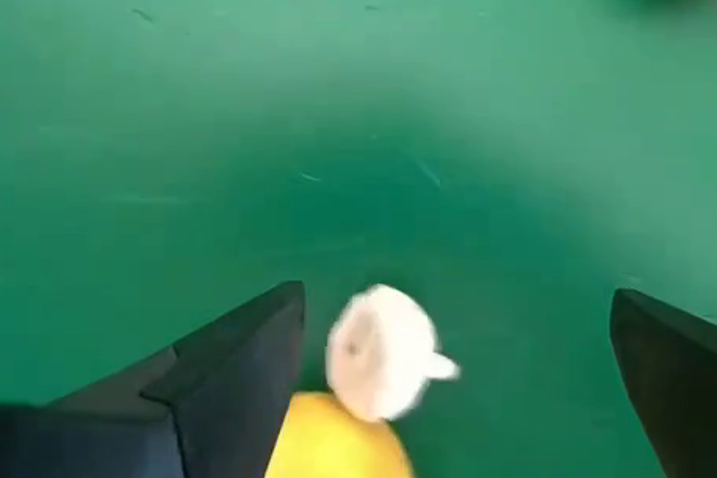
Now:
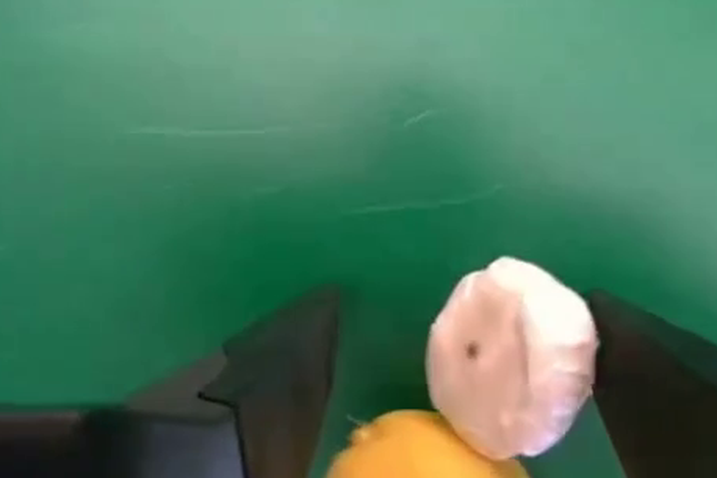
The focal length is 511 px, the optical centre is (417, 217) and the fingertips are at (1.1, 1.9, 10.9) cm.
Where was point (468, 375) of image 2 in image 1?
[349, 366]
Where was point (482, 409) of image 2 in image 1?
[357, 390]
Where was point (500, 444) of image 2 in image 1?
[369, 412]
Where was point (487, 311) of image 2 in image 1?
[361, 324]
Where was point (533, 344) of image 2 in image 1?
[385, 350]
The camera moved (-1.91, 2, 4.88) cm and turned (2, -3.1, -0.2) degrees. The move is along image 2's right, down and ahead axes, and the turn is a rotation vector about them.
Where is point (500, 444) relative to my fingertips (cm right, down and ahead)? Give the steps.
In image 1: (369, 412)
Lens distortion: small
With the camera's turn undone = (369, 412) rotated by (-2, 3.1, 0.2) degrees = (396, 432)
Disparity in x = 396 - 500 = -104 px
Pixels from centre = 396 - 417 = -21 px
Depth = (focal length * move right - pixels from centre * move ahead) / disparity = (511 * (-1.91) - (-21) * 4.88) / (-104) = (-976.01 - (-102.48)) / (-104) = -873.53 / (-104) = 8.4 cm
Right of the camera = (x - centre x) * depth / focal length = (500 - 417) * 8.4 / 511 = 1.4 cm
Down from the camera = (y - centre y) * depth / focal length = (444 - 217) * 8.4 / 511 = 3.7 cm
Offset = (right, down, depth) - fingertips = (1.4, 3.7, 8.4) - (1.1, 1.9, 10.9) = (0.3, 1.8, -2.5) cm
If I closed now, would that point be between the fingertips? maybe
